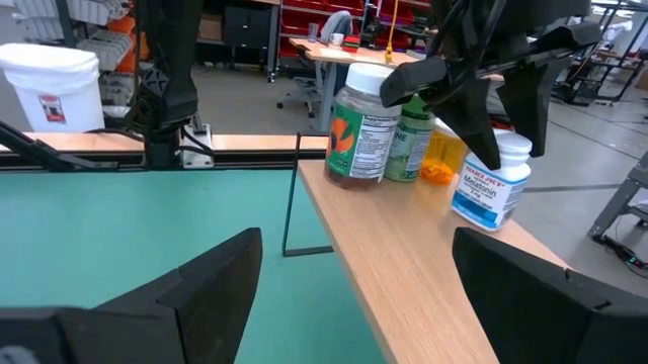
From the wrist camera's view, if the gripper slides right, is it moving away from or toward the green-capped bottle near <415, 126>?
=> toward
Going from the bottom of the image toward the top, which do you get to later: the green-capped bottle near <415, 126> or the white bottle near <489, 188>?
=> the green-capped bottle
